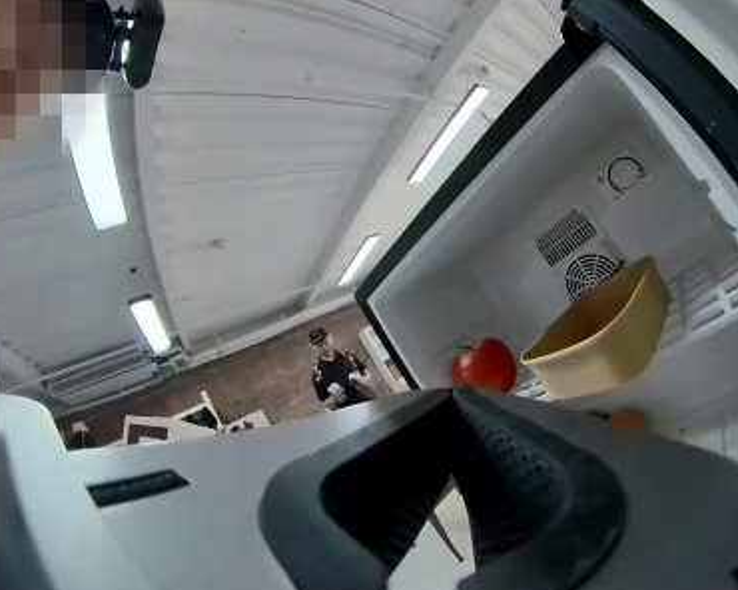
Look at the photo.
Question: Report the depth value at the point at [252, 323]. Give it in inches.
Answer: The distance from the camera to the point at [252, 323] is 172 in.

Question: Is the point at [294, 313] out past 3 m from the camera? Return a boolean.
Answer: true

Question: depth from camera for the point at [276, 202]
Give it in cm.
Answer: The point at [276, 202] sits 263 cm from the camera.

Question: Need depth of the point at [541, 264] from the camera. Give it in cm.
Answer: Along the camera's viewing axis, the point at [541, 264] is 39 cm out.

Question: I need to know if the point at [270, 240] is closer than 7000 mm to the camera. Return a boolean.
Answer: true

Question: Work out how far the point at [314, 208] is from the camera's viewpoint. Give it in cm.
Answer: From where the picture was taken, the point at [314, 208] is about 299 cm away.

